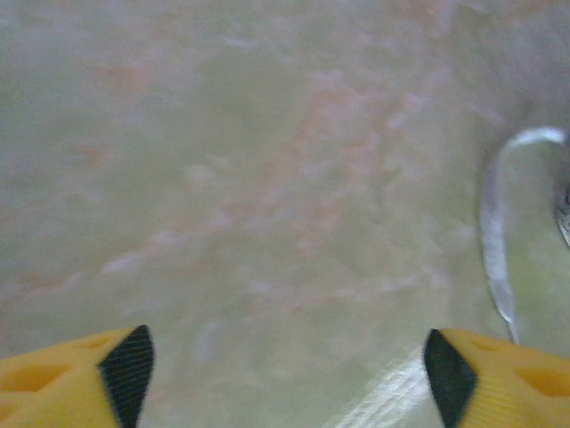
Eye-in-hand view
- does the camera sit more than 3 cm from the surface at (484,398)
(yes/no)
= yes
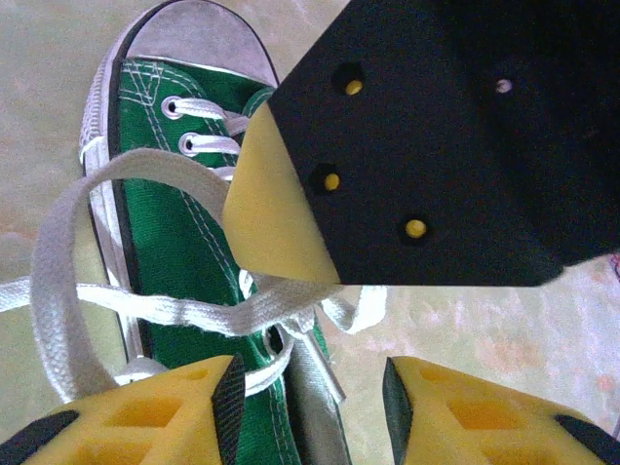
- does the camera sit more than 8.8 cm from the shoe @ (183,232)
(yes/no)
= yes
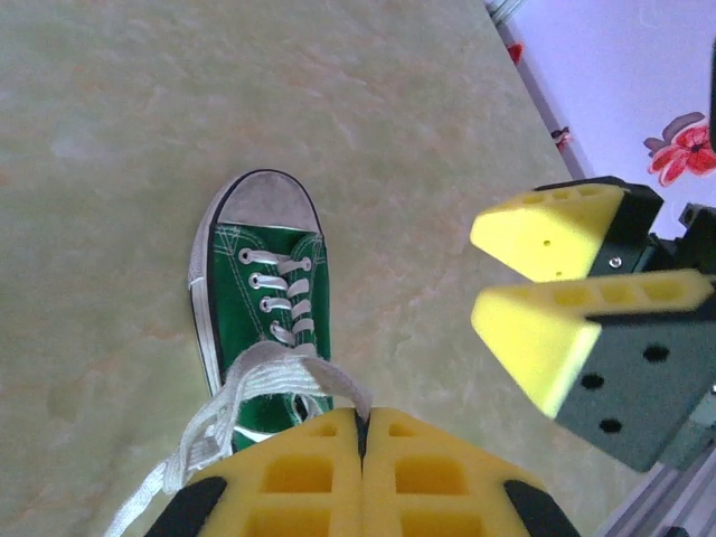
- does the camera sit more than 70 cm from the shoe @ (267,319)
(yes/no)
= no
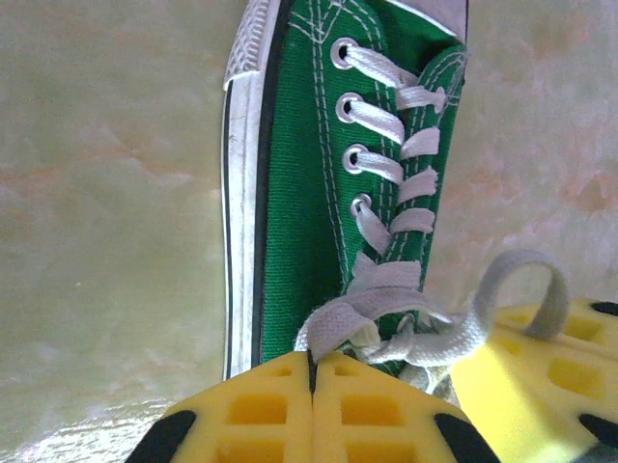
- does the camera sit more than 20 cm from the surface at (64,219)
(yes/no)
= no
